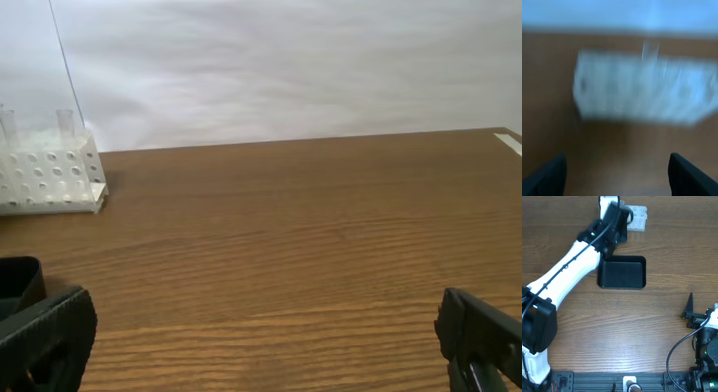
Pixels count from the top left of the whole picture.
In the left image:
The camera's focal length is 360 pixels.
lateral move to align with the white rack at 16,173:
30.1 cm to the left
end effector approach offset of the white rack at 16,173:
30.6 cm
